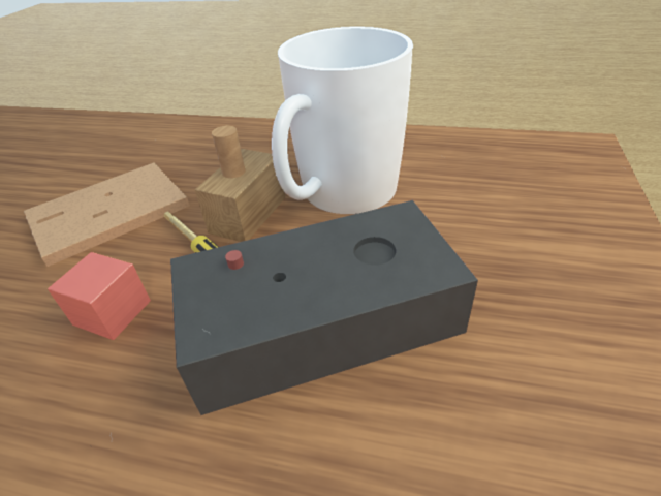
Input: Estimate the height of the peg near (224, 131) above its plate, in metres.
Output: 0.033 meters
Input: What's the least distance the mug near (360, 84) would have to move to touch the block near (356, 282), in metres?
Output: 0.046 meters
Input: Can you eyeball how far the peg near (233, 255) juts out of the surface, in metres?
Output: 0.007 meters
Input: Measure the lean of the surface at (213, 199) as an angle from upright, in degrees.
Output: 1 degree
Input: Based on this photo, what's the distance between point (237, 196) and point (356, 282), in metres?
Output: 0.121 meters
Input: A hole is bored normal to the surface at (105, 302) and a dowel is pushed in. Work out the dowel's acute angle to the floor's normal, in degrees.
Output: 90 degrees
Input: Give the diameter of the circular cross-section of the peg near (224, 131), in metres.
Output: 0.017 meters
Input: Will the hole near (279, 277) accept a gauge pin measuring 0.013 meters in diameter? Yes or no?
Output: no
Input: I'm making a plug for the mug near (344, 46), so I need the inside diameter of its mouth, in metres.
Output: 0.087 meters
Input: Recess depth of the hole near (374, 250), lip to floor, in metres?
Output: 0.004 meters
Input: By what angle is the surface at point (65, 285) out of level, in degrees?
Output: 0 degrees
